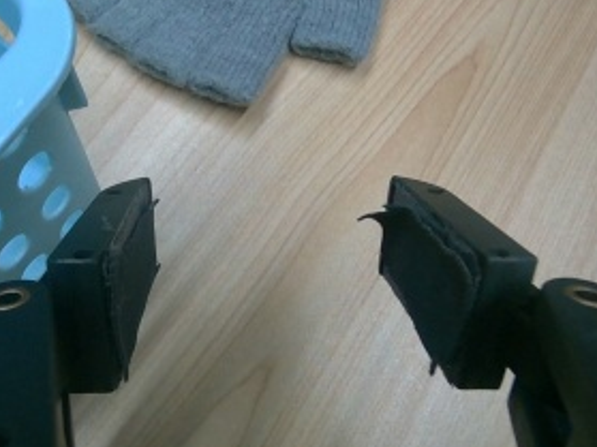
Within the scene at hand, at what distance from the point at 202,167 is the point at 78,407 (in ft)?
0.27

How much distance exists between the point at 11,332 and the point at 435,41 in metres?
0.18

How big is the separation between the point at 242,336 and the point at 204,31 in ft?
0.36

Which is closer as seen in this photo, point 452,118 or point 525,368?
point 525,368

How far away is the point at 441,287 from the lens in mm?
87

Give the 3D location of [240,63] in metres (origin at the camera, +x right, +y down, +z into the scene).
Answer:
(-0.021, -0.057, 0.163)

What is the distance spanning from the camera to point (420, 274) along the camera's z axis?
0.310ft

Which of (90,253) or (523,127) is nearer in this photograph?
(90,253)

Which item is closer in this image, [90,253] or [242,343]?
[90,253]

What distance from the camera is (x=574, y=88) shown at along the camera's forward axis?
0.630ft

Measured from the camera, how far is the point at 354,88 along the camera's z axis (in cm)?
17.8

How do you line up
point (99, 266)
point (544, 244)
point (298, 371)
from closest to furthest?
point (99, 266) < point (298, 371) < point (544, 244)

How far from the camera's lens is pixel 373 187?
16.3 centimetres

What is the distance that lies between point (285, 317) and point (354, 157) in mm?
62

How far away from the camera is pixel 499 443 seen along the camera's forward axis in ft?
0.45

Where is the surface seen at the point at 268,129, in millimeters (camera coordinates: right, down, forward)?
(-11, -34, 166)

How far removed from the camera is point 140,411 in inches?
4.90

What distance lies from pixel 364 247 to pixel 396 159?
3.6 cm

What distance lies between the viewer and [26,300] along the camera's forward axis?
65mm

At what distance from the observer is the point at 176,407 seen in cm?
12.7

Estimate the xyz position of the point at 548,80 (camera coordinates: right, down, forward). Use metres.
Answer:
(0.096, -0.056, 0.192)

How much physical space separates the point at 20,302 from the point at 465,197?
0.469 ft

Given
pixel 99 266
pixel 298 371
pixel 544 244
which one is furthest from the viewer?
pixel 544 244
